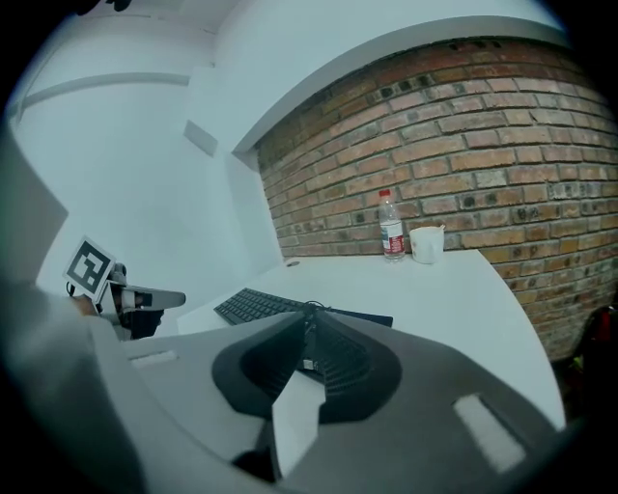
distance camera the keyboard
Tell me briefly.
Looks like 34.7cm.
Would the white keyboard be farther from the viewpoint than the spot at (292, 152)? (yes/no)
No white keyboard in view, so I can't say.
